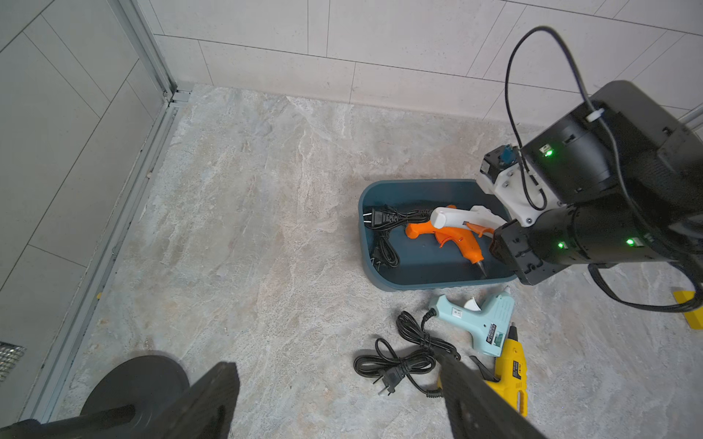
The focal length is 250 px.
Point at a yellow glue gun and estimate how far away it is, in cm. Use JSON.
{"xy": [506, 381], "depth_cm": 32.6}
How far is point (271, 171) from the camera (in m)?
0.441
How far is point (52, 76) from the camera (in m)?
0.318
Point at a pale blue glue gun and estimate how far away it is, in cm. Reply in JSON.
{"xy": [487, 322], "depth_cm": 35.4}
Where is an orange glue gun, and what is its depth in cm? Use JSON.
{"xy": [462, 236], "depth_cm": 40.5}
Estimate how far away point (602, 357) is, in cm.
37.4
